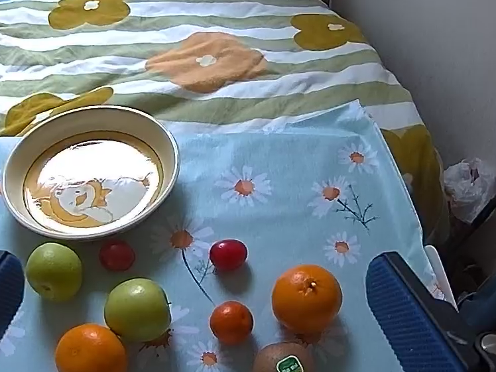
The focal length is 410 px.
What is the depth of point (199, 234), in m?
0.404
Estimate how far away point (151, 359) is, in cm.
30.5
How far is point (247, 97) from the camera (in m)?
0.872
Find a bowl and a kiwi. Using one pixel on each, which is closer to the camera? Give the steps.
Bowl: at (89, 171), depth ≈ 46.1 cm
Kiwi: at (284, 369), depth ≈ 26.4 cm
Depths: 26.4 < 46.1
Closer to the camera: kiwi
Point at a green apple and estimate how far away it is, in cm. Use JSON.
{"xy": [137, 306], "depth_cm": 29.7}
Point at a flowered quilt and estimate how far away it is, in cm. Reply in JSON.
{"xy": [215, 54], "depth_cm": 99.3}
